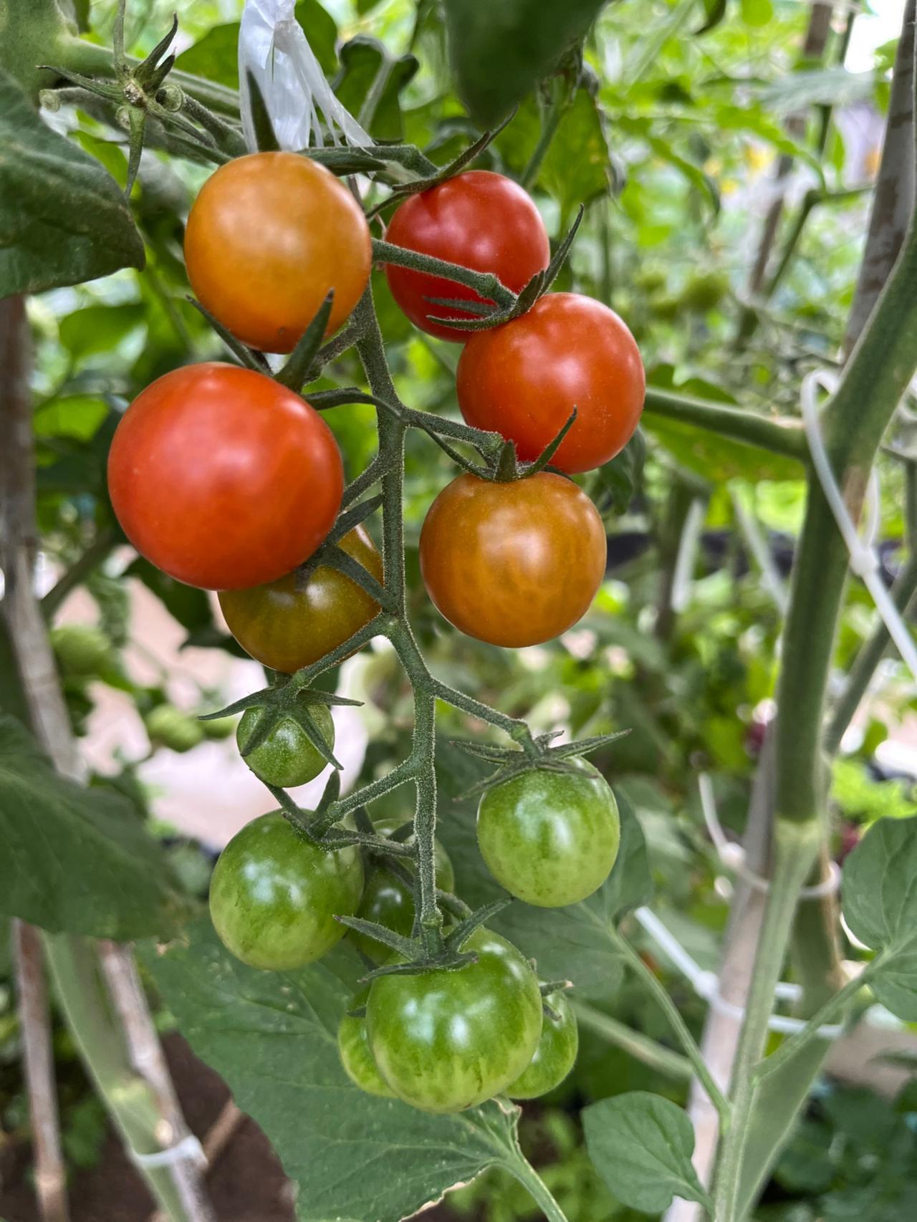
Relative to the camera, the white plastic clip seen at (171, 1154) sits at a depth of 321 mm.
The camera is separated from the green unripe tomato seen at (458, 1026) by 163 mm.
In the comparison between the orange cherry tomato seen at (224, 477) and the spot at pixel (599, 810), the closer to the camera is the orange cherry tomato seen at (224, 477).
The camera sees the cherry tomato cluster at a depth of 164 mm.
Of the plant stem seen at (399, 616) and the spot at pixel (141, 901), the one with the larger depth is the spot at pixel (141, 901).
The spot at pixel (483, 198) lies at roughly 173 mm from the camera.
